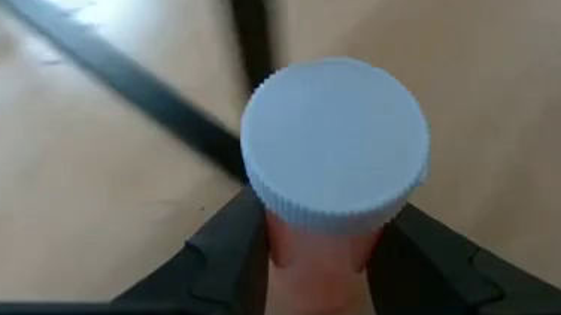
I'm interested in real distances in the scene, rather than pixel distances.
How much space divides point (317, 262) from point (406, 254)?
15 millimetres

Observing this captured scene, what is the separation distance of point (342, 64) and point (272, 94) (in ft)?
0.04

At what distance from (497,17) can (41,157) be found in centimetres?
14.8

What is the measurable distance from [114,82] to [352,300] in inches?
3.85

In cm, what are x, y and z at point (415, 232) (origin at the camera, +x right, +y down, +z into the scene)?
(2.3, 1.2, 8.2)

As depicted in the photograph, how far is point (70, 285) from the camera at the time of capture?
0.394 feet

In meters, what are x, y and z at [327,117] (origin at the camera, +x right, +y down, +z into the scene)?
(0.007, -0.006, 0.067)

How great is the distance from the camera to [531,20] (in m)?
0.15

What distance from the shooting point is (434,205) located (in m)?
0.12

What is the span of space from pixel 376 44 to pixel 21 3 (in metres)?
0.13

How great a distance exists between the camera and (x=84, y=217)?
12.9 cm

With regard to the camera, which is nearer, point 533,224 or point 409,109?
point 409,109

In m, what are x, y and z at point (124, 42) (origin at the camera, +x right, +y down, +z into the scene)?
(-0.053, -0.039, 0.161)

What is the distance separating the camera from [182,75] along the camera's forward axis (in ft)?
0.50

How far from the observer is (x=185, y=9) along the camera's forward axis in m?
0.17

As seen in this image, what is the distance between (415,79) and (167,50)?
80 mm

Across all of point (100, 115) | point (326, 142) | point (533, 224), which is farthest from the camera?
point (100, 115)

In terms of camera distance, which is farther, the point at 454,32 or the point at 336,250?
the point at 454,32

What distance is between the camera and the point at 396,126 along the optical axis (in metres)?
0.07

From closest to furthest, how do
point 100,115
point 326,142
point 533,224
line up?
point 326,142
point 533,224
point 100,115

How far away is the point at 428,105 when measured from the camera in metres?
0.14

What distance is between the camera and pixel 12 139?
14.4 cm

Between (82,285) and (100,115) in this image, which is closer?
(82,285)
